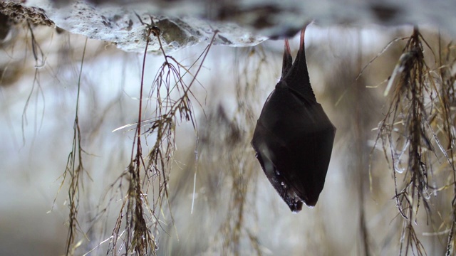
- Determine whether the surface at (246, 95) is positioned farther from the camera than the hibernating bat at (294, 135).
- Yes
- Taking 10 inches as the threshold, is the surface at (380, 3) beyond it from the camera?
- No
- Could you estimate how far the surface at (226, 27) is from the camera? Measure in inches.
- About 7.9 inches.
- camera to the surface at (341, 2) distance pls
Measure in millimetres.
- Around 191 millimetres.
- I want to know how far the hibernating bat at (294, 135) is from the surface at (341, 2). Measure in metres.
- Estimated: 0.053 metres.
